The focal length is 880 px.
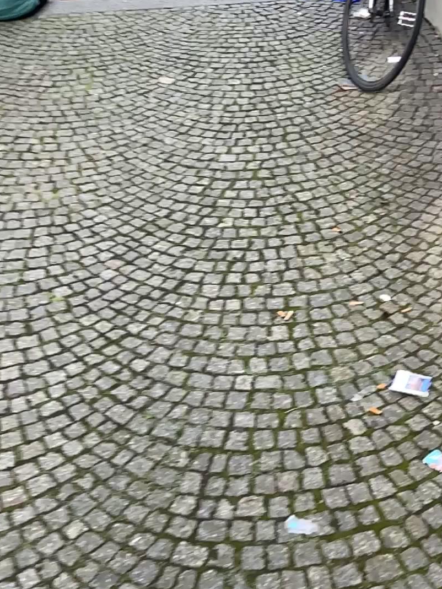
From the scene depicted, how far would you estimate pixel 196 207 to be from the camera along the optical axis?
3225 millimetres

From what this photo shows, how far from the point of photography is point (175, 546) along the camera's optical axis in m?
1.98

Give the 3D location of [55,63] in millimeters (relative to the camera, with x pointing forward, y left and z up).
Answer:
(4528, 843, 1185)

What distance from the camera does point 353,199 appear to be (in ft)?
10.4

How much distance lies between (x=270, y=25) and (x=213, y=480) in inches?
128

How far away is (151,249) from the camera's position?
3.01m

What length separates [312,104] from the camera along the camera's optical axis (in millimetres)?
3895

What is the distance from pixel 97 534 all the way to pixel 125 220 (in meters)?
1.41

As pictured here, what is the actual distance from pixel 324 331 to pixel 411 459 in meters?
0.56

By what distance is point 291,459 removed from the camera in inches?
85.3

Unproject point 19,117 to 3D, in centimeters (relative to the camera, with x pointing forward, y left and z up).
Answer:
(399, 91, 80)

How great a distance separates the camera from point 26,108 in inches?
160

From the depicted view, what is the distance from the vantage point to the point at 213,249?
2983mm

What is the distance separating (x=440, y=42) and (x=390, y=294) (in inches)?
80.8

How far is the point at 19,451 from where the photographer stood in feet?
7.41

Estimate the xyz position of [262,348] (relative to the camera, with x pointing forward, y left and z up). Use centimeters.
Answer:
(253, -12, -15)
